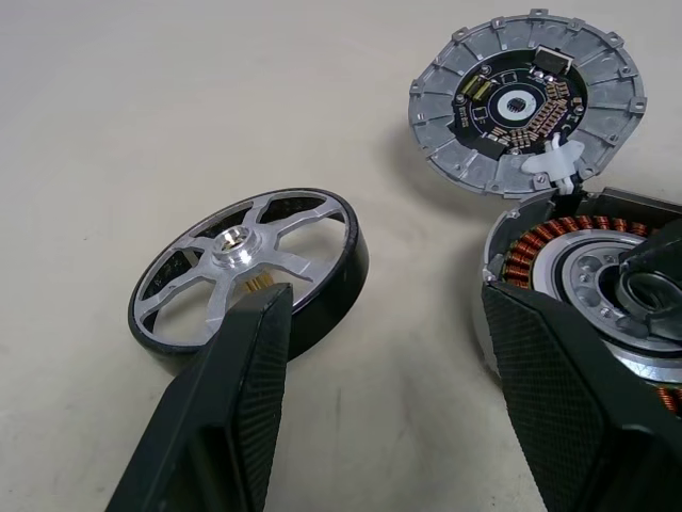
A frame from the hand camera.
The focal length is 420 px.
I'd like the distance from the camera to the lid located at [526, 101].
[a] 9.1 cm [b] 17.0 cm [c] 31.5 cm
[b] 17.0 cm
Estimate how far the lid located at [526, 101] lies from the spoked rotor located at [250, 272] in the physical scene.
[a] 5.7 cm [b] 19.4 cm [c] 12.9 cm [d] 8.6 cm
[c] 12.9 cm
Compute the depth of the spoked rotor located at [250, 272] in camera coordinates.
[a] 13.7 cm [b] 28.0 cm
[a] 13.7 cm
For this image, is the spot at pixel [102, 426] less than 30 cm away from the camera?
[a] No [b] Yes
[b] Yes
